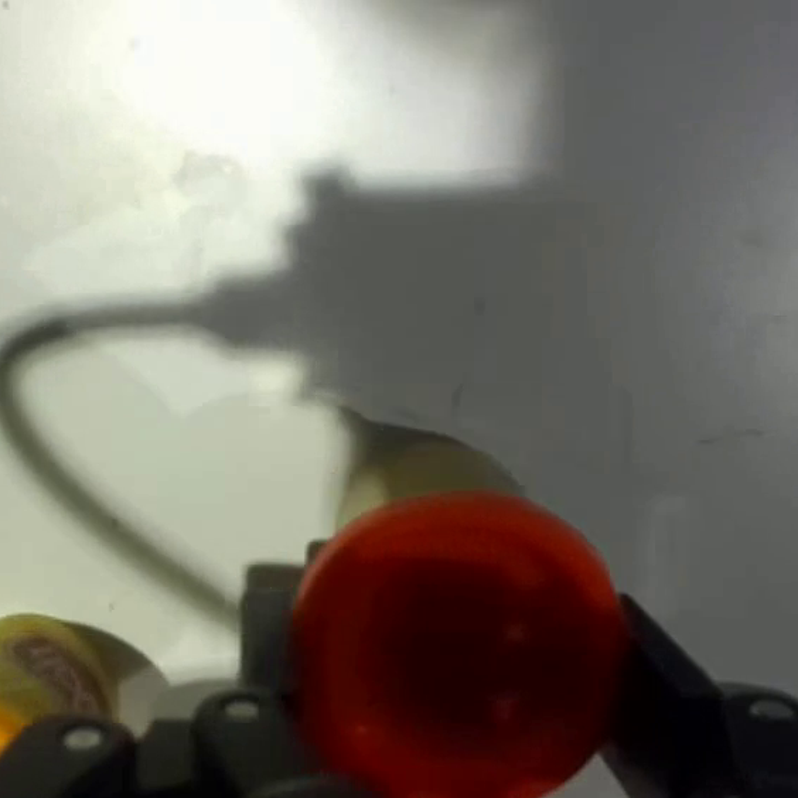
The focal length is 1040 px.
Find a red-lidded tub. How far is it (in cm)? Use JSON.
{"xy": [456, 650], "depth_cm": 14.9}
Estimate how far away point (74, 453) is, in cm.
21.1
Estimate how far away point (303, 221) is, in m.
0.19
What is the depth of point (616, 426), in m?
0.20
